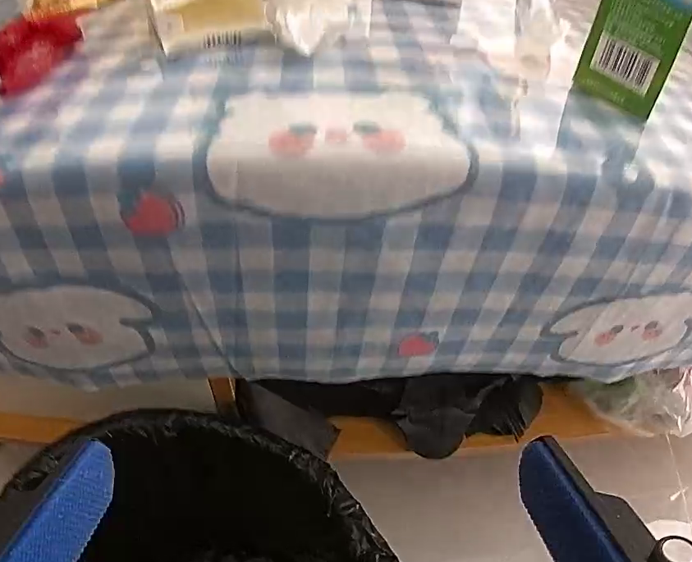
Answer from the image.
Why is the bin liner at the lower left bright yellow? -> The bin liner isn't yellow; it's black.
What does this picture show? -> It shows a gripper's view of a table with a cartoon-patterned checked tablecloth and a lined bin in front of it.
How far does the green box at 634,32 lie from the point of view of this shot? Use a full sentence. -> The camera is separated from the green box at 634,32 by 20.2 centimeters.
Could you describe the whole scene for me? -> A table is covered with a checked cloth decorated with white cartoon faces and strawberries, and a few boxes and bits of packaging sit on top. Below it, a lined bin stands in front of the table, with some dark material and a clear plastic bag nearby. The two blue-padded fingers of a gripper reach in from the bottom corners.
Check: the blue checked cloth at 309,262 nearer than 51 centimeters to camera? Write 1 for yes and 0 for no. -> 1
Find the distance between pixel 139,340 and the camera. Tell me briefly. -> The depth of pixel 139,340 is 25.6 centimeters.
